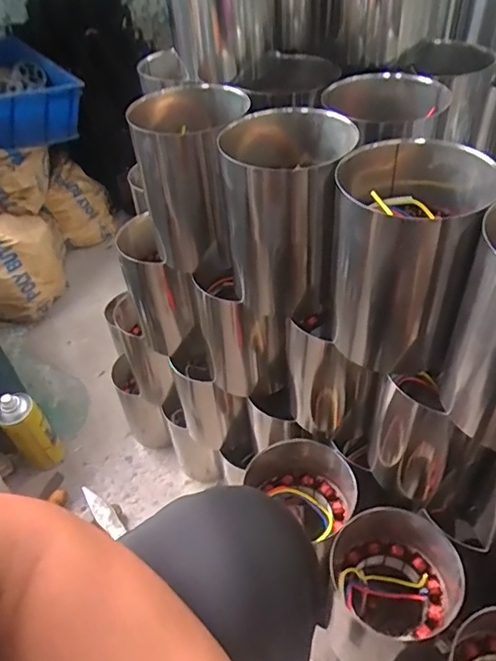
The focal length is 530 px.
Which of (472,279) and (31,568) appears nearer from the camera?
(31,568)

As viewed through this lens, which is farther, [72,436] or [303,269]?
[72,436]

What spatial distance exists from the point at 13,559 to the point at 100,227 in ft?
3.962

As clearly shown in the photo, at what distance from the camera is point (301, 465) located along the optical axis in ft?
2.096

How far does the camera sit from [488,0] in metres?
0.872

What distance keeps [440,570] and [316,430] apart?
0.194m

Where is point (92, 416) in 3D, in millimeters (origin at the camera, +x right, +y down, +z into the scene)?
(-308, 171, 1040)

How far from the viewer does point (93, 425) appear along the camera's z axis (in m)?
1.017

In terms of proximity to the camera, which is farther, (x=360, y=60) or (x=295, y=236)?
(x=360, y=60)

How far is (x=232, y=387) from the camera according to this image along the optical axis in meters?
0.679

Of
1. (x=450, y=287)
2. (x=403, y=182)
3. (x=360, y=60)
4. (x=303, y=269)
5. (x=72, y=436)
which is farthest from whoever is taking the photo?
(x=72, y=436)

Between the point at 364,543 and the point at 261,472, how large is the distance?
0.456 ft

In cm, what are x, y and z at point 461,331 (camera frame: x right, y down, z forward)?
(16.4, 0.1, 40.5)

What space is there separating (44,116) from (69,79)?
10.4 centimetres

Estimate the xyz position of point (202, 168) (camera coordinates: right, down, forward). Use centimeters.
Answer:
(-4.6, -16.4, 53.4)

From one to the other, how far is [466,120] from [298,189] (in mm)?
271

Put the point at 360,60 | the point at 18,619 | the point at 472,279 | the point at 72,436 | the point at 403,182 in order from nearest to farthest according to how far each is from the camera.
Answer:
the point at 18,619
the point at 472,279
the point at 403,182
the point at 360,60
the point at 72,436

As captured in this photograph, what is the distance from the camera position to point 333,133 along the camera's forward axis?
1.635 ft

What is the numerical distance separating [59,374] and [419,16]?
3.030 feet

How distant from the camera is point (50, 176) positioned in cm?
130.2

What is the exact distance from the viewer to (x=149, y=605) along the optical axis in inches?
11.32

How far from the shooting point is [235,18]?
0.551 meters

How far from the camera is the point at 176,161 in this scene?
54.6cm
